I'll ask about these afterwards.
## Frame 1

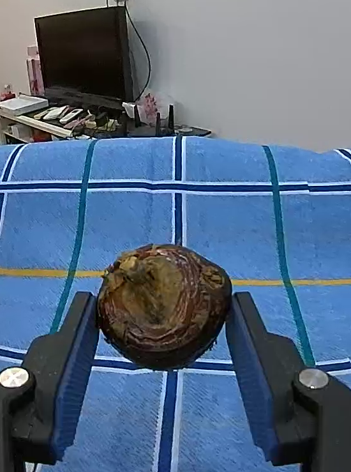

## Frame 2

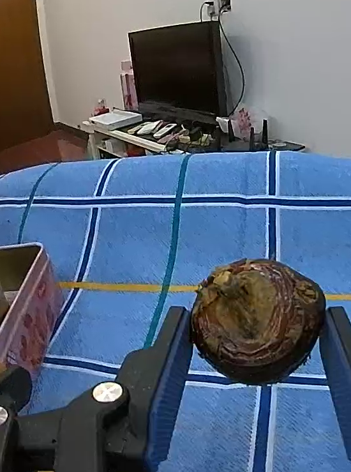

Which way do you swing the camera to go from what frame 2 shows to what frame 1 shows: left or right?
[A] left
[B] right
B
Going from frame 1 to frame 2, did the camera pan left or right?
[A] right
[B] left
B
